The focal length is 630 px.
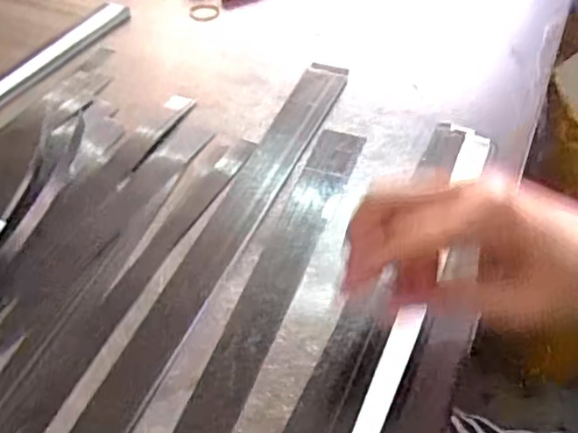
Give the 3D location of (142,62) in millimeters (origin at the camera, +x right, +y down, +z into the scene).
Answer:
(-129, -136, 547)

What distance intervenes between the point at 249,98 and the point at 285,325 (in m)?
0.223

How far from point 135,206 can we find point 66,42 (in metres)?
0.250

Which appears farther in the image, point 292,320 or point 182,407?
point 292,320

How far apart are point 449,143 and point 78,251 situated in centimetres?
26.3

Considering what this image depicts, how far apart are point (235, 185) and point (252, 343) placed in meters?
0.125

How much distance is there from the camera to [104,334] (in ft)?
1.110

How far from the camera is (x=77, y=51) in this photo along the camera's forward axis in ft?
1.838

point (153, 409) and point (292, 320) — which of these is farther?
point (292, 320)

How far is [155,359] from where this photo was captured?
0.325 meters

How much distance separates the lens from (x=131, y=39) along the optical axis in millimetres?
592

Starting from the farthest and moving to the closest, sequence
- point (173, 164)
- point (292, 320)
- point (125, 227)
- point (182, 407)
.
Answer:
point (173, 164), point (125, 227), point (292, 320), point (182, 407)

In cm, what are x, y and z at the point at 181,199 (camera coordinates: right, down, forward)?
(-7.2, -1.2, 41.9)

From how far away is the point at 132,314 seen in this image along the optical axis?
34.8cm

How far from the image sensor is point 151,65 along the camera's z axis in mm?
543

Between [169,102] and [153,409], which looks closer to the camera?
[153,409]

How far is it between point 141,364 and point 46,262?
3.69 inches

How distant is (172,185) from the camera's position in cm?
43.3

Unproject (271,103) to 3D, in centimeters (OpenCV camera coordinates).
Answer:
(-1.4, -8.9, 49.3)

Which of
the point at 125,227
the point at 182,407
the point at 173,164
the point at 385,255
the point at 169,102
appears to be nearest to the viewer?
the point at 385,255

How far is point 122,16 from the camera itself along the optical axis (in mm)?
617

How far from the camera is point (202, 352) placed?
1.072 feet

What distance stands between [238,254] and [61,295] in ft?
0.347
